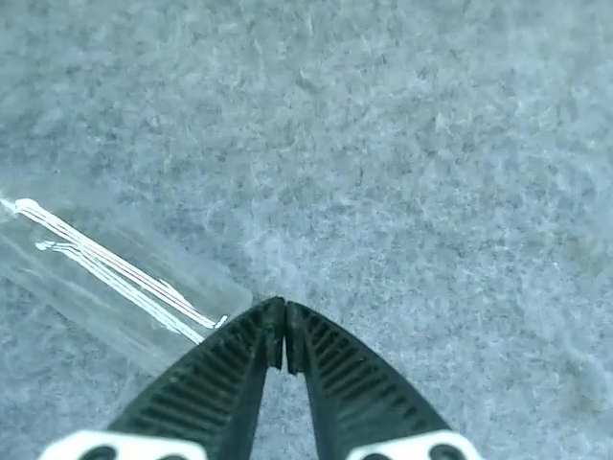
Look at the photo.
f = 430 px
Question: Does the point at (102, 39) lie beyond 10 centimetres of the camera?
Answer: Yes

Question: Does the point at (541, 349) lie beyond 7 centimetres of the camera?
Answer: Yes

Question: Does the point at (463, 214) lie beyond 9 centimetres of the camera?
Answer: Yes

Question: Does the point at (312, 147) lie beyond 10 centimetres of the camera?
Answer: Yes

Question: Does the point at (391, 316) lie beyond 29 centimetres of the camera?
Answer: No

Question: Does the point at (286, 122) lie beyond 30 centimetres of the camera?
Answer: No

